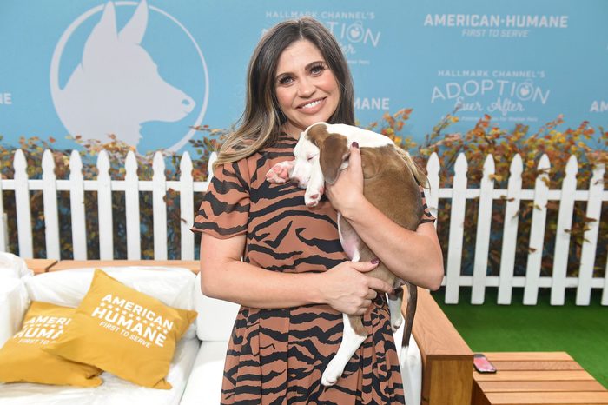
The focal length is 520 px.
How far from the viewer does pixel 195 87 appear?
4.80m

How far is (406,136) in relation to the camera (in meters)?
4.81

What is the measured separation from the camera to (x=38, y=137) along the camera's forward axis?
187 inches

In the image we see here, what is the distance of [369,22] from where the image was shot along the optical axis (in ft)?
15.5

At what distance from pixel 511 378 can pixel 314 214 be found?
157 centimetres

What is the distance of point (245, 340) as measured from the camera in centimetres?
138

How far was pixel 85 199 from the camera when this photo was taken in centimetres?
455

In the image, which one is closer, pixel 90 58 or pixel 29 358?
pixel 29 358

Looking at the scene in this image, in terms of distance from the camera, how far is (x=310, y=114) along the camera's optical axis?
4.63ft

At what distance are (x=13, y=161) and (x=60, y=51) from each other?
3.54ft

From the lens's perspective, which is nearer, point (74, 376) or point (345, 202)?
point (345, 202)

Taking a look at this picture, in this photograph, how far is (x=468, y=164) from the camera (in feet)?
14.9

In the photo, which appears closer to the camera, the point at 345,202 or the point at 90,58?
the point at 345,202

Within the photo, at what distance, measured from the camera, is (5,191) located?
455 cm

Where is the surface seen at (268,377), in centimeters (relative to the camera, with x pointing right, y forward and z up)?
(-9, 134, -46)

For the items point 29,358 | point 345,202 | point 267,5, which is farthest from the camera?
point 267,5

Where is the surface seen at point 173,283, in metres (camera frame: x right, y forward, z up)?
(-0.70, 2.76, -0.43)

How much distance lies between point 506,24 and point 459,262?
2.23m

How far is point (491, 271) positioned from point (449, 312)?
98cm

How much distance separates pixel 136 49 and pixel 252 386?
4.10 meters

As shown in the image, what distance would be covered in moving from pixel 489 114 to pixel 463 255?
4.43 feet

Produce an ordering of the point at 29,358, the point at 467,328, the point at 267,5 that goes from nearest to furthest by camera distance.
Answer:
the point at 29,358, the point at 467,328, the point at 267,5

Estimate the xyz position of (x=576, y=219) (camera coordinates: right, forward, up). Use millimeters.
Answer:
(2483, 4699, -154)
